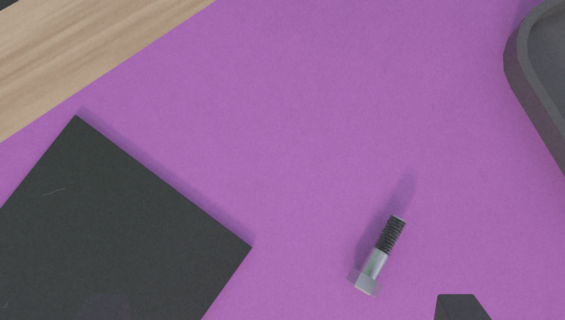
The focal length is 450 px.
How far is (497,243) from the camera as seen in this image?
0.609ft

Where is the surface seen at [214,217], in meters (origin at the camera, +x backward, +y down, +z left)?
(-0.198, 0.025, 0.030)

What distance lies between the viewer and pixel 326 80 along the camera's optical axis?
206mm

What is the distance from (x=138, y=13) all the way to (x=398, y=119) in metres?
0.136

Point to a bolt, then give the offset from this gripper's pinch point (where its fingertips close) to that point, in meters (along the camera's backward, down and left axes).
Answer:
(377, 259), offset (-0.076, 0.005, -0.038)

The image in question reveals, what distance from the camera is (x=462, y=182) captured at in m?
0.192

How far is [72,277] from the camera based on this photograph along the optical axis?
0.644ft

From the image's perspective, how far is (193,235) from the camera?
195 mm

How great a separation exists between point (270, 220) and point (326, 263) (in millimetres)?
30

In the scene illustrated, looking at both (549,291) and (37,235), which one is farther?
(37,235)

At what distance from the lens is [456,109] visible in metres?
0.198

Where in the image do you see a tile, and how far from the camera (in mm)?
(108, 237), 198 mm

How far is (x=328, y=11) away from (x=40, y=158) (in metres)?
0.151

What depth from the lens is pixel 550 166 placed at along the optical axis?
19.0 centimetres

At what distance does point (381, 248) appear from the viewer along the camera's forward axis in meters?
0.181

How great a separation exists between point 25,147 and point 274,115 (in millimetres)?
119

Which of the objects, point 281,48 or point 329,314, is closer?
point 329,314

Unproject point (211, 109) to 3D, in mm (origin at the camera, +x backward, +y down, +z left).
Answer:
(-208, -24, 33)
